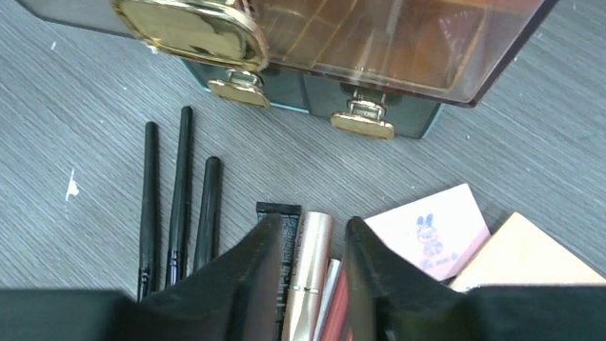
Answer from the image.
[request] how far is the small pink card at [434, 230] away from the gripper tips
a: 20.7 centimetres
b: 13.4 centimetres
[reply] b
